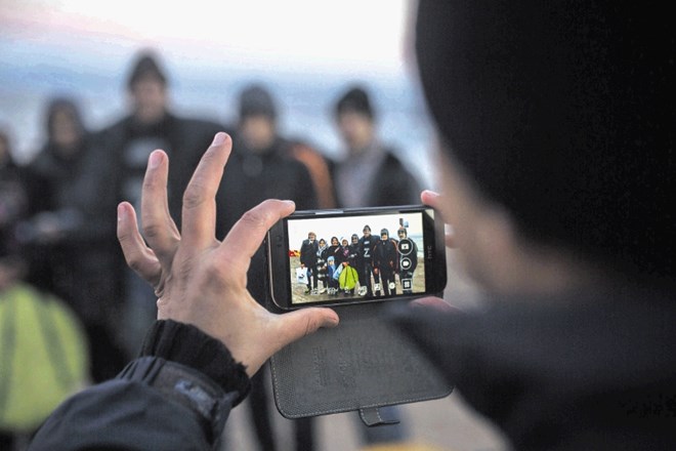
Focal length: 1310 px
In this picture, how far from the camera is the smartphone?
That's 1108 millimetres.
Give me the range from the camera to the phone case.
Depth: 1064 millimetres.
is the spot at pixel (647, 40) further away than 2000 millimetres from cam
Yes or no?
No.
Which one is more in the foreground, the spot at pixel (657, 85) or the spot at pixel (315, 371)?
The spot at pixel (657, 85) sits closer.
Let me know the depth of the spot at pixel (383, 277).
Maybe 1106 millimetres.
Between the smartphone located at (355, 256) and the phone case located at (352, 368), what's the distance?
100 millimetres
What's the straight distance from the spot at pixel (315, 371) over to the spot at pixel (383, 277)?
About 106 millimetres.
